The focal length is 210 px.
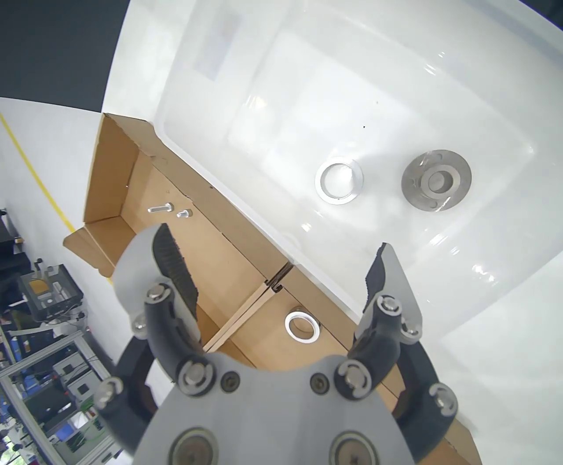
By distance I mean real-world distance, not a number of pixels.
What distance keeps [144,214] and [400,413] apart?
17.29 inches

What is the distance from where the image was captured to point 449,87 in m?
0.171

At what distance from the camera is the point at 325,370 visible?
61 millimetres

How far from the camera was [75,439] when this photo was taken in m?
1.745

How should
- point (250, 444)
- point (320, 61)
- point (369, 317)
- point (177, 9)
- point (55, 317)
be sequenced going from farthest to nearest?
point (55, 317), point (177, 9), point (320, 61), point (369, 317), point (250, 444)

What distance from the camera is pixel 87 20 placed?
0.588 m

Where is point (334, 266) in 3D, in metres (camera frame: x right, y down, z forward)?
(0.072, 0.037, 0.254)

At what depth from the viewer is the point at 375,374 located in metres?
0.061

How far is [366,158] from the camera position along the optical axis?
0.700ft

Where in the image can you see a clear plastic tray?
[351,89]

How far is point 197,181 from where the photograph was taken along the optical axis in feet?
0.920

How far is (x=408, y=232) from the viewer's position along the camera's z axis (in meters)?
0.213

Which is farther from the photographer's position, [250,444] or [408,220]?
[408,220]

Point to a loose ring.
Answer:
[338,181]

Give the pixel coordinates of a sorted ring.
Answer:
[301, 328]

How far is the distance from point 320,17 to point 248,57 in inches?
3.46

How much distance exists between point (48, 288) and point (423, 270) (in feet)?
10.830

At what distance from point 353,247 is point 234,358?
0.917ft

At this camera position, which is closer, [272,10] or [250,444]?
[250,444]

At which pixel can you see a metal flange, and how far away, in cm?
(437, 181), 17.7 cm

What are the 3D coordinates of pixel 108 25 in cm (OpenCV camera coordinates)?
(-57.6, -72.5, 64.3)
